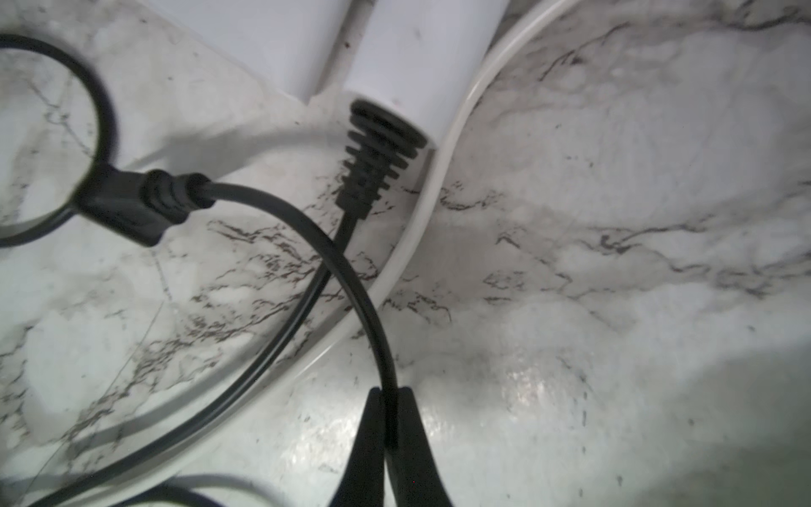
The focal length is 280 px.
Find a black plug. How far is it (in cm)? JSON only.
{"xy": [136, 203], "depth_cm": 9.4}
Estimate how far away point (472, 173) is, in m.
0.098
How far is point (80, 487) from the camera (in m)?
0.133
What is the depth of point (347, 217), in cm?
9.9
